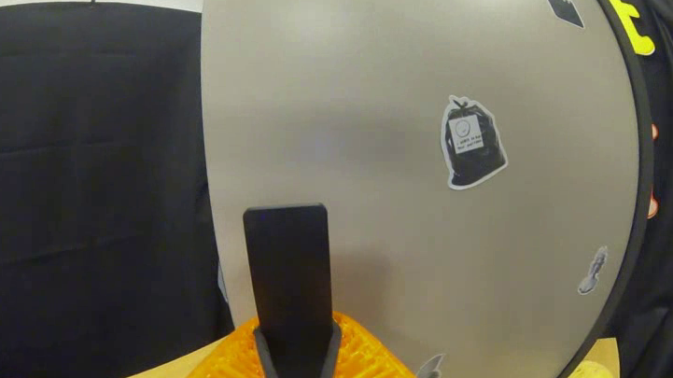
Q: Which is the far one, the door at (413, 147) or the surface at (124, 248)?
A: The surface at (124, 248).
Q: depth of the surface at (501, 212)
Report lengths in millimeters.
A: 142 mm.
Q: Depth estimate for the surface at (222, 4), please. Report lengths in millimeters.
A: 133 mm.
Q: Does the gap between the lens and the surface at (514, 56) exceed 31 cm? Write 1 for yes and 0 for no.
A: 0
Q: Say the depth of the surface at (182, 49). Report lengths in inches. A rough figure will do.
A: 26 in.
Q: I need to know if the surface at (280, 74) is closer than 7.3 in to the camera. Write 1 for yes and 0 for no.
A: 1
